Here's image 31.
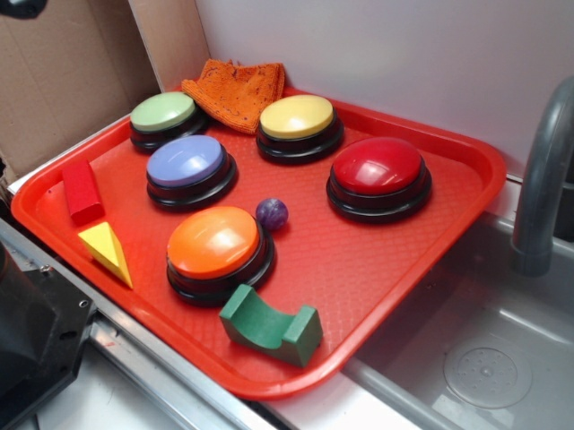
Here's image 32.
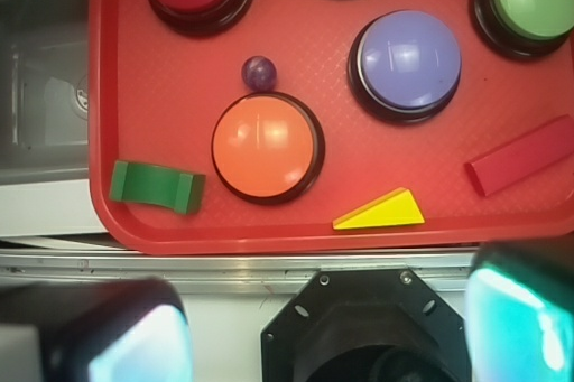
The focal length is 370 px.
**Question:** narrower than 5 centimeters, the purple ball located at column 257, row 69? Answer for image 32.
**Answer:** Yes.

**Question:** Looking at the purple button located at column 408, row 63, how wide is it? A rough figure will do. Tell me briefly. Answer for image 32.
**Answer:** My estimate is 7 centimeters.

